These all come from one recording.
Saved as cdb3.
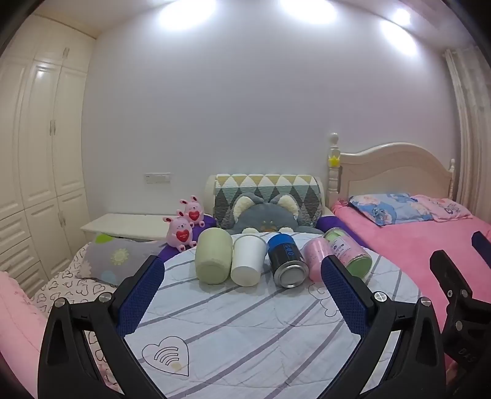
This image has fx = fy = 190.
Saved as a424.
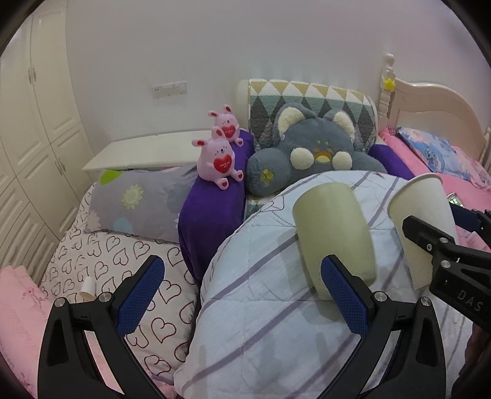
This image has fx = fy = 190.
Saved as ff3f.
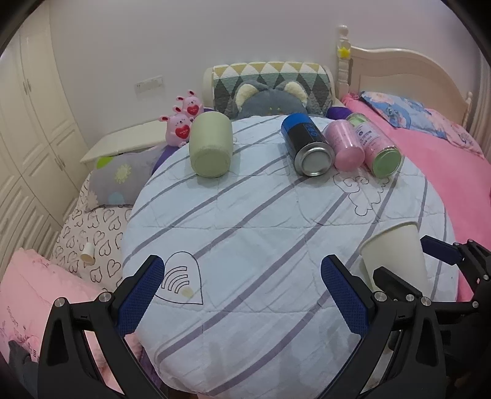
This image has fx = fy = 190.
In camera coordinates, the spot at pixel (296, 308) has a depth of 15.0 centimetres.
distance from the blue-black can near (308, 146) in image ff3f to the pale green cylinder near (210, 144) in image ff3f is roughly 13.7 centimetres
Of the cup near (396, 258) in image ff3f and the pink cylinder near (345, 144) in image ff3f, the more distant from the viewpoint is the pink cylinder.
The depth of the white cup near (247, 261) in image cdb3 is 31.7 centimetres.
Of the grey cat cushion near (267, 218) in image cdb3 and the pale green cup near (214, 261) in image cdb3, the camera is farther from the grey cat cushion.
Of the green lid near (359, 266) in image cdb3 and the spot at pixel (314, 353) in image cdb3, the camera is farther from the green lid near (359, 266) in image cdb3.
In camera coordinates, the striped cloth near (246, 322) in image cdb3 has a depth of 23.5 centimetres.
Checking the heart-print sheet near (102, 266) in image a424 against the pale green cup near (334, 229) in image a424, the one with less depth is the pale green cup.
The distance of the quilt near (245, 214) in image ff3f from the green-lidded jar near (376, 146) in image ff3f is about 23.2 centimetres.
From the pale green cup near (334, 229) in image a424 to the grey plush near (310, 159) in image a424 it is 61.8 centimetres.
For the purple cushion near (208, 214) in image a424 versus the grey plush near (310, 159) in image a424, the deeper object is the grey plush.
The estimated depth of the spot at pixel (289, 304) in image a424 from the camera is 16.1 centimetres.
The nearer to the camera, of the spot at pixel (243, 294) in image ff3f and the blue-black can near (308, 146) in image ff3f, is the spot at pixel (243, 294) in image ff3f.
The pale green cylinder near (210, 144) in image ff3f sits 25.8 centimetres from the camera.
